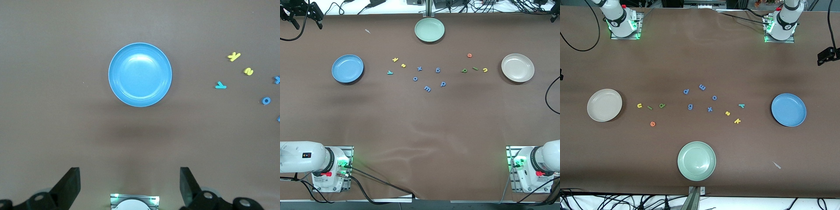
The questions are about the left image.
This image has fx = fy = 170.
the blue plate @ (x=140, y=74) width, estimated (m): 0.198
